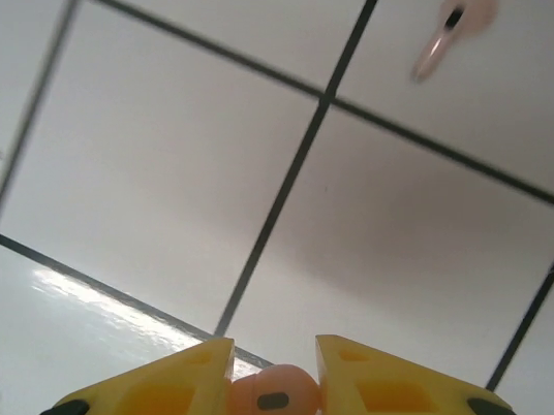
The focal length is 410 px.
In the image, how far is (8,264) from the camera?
0.513 ft

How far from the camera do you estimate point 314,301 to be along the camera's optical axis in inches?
5.98

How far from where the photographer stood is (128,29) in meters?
0.147

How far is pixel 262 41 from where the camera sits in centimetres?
14.5

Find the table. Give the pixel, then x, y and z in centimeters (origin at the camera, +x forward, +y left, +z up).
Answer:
[144,162], at (15.1, 4.9, 1.7)

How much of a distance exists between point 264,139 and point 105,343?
100 millimetres

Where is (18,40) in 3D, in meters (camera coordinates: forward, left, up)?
(0.149, 0.097, 0.063)

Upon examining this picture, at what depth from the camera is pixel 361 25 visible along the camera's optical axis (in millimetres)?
143

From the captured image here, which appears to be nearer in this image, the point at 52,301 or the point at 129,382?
the point at 129,382

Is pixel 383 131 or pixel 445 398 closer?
pixel 445 398

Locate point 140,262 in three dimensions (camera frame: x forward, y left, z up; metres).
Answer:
(0.154, 0.052, -0.021)

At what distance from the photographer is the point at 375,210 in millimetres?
148

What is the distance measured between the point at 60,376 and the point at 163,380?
0.117 meters

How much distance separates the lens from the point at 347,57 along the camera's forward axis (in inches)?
5.67

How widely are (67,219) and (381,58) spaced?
0.428 feet

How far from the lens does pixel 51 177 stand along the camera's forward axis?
15.3 cm

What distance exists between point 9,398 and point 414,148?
18.7cm
